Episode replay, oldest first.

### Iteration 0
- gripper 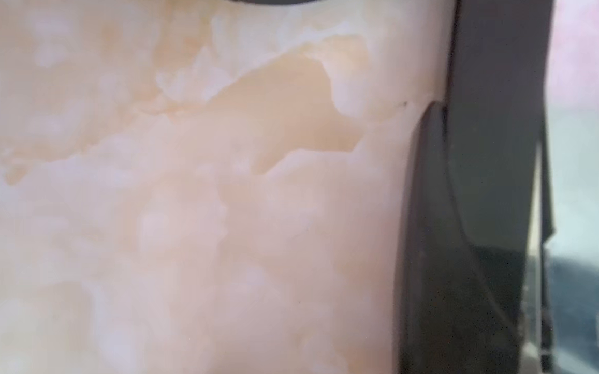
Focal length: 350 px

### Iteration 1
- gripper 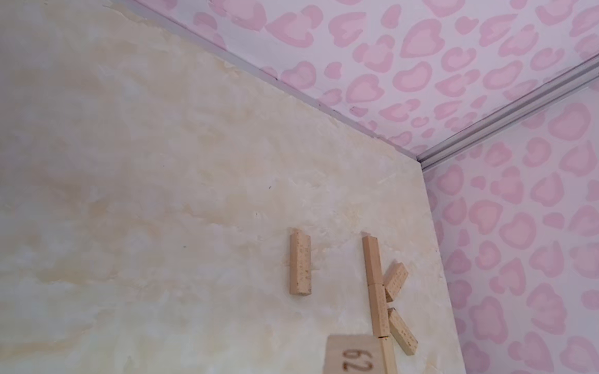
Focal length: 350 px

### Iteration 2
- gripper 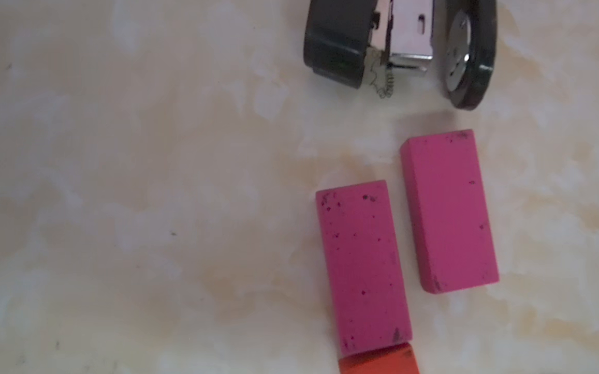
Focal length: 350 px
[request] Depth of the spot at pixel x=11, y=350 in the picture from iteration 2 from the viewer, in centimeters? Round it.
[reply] 15 cm
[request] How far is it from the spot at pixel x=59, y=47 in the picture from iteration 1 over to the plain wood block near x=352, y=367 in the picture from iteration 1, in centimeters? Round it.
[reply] 42 cm
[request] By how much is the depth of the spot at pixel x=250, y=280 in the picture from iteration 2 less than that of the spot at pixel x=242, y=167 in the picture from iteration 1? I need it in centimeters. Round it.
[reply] 32 cm
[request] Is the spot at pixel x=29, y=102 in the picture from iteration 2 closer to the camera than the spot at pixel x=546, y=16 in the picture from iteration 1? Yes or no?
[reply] Yes
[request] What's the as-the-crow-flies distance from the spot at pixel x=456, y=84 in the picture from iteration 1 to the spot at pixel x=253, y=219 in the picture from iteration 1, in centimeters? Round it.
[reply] 46 cm
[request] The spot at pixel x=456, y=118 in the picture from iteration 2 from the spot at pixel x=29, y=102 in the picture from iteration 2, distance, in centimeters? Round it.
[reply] 18 cm
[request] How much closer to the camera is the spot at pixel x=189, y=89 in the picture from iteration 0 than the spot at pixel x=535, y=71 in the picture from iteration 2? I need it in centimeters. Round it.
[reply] 5 cm
